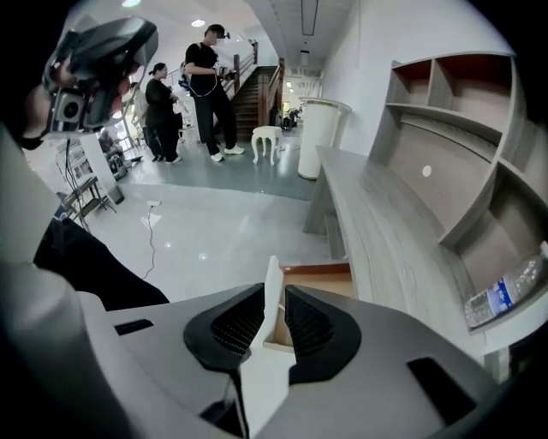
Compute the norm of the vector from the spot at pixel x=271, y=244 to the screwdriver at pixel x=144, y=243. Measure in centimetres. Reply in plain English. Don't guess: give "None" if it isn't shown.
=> None
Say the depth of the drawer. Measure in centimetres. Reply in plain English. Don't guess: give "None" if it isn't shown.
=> Looking through the camera, the drawer is about 29.9 cm away.
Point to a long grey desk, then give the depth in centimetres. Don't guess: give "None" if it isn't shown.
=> x=377, y=224, 23.5 cm
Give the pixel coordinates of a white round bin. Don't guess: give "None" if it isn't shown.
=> x=322, y=132
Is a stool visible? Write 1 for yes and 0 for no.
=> 1
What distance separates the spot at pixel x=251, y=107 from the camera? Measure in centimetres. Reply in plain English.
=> The distance between the lens and the spot at pixel x=251, y=107 is 250.8 cm.
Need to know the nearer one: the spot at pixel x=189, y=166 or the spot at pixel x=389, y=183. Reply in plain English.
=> The spot at pixel x=189, y=166 and the spot at pixel x=389, y=183 differ in depth, and the closer of them is the spot at pixel x=389, y=183.
